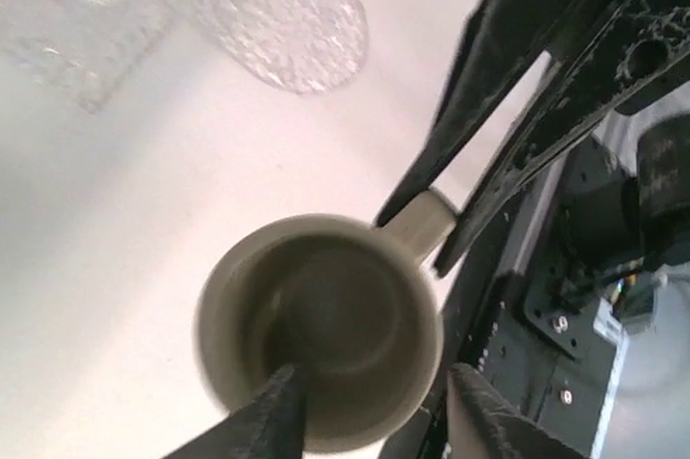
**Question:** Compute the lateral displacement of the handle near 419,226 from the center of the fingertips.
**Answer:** right 1.2 cm

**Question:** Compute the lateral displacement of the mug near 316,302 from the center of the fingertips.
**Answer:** left 1.9 cm

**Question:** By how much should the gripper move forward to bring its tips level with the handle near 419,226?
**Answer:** 4.2 cm

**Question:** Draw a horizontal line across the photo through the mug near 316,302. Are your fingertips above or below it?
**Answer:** below

